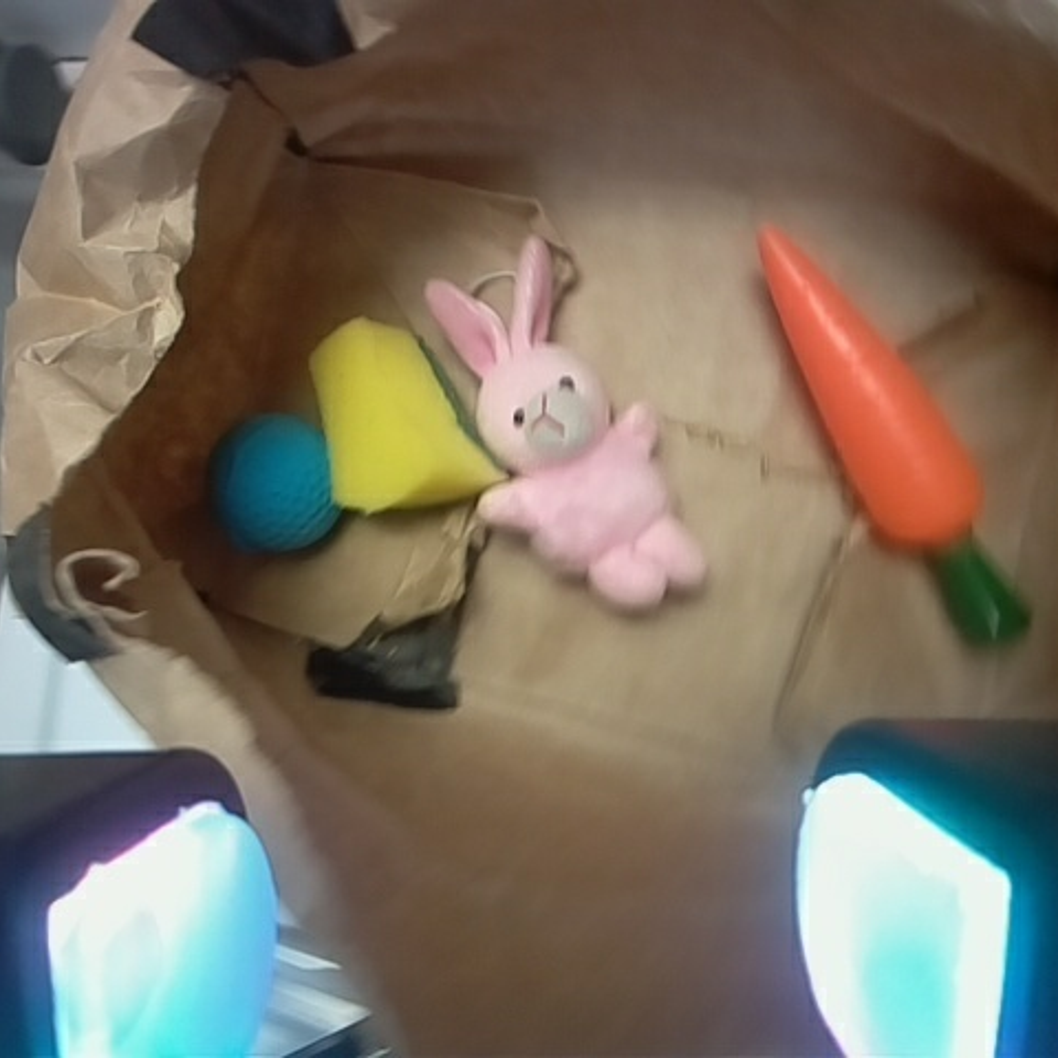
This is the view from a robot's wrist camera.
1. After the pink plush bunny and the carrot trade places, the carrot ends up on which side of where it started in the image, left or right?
left
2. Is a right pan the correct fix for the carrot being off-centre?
yes
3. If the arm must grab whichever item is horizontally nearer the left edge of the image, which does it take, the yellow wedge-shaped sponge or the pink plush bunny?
the yellow wedge-shaped sponge
